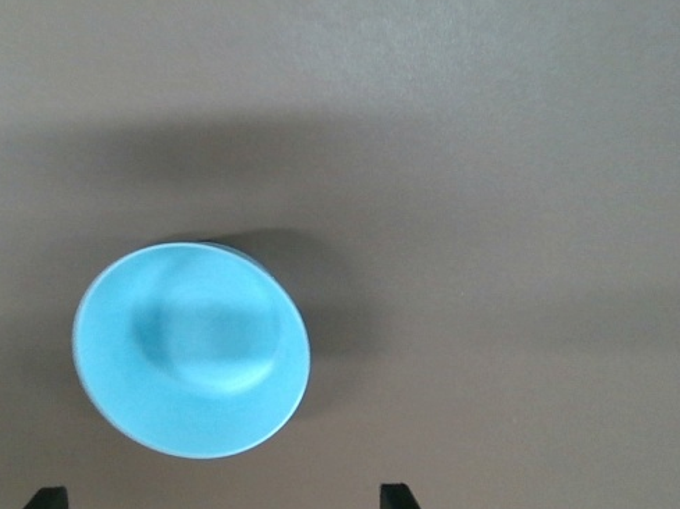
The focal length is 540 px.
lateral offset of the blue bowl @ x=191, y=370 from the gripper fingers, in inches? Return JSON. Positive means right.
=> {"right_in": -1.1}
